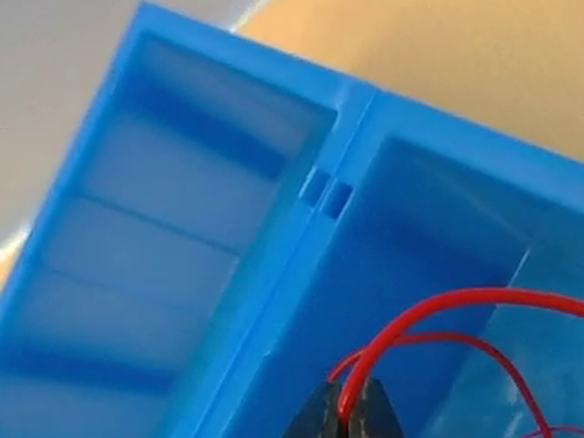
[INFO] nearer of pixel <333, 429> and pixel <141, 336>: pixel <333, 429>
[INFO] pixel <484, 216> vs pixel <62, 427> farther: pixel <62, 427>
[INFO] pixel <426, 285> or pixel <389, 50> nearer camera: pixel <426, 285>
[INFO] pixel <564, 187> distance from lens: 17.2 centimetres
